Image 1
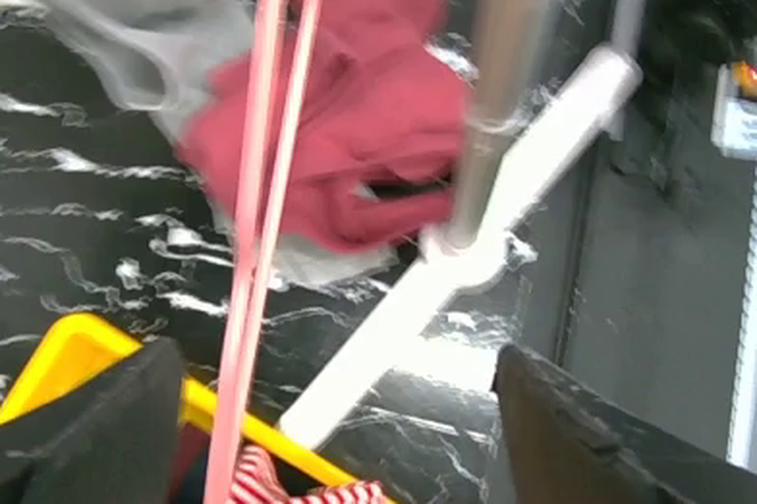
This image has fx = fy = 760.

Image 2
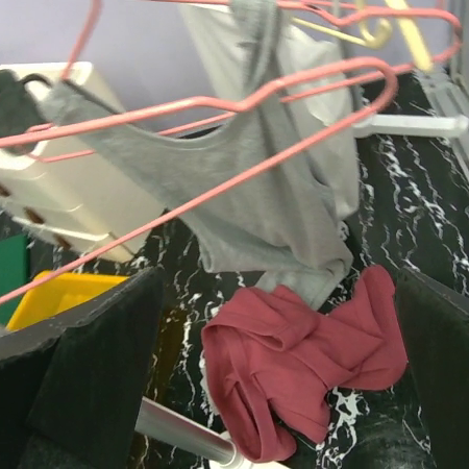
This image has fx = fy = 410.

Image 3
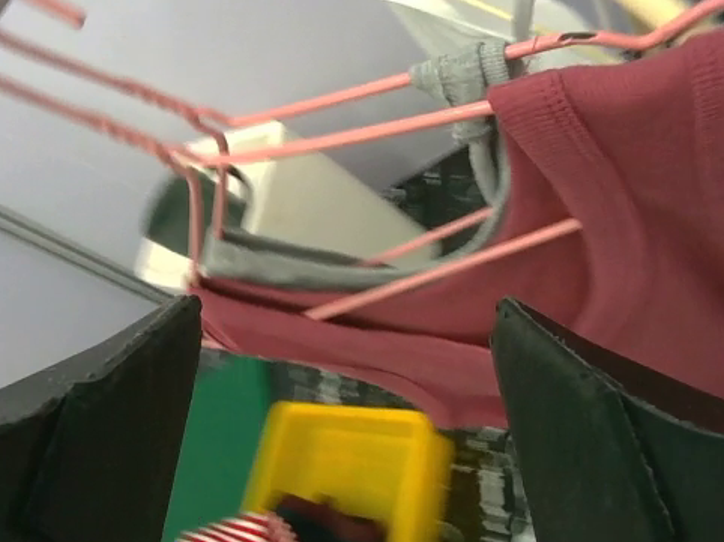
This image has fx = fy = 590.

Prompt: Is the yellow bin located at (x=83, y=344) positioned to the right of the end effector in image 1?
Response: No

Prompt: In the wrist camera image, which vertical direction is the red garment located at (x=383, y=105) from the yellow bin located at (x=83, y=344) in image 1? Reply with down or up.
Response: Up

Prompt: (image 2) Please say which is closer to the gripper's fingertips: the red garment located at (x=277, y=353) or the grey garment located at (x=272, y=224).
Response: The grey garment

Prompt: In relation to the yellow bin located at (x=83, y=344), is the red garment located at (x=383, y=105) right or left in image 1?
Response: Right

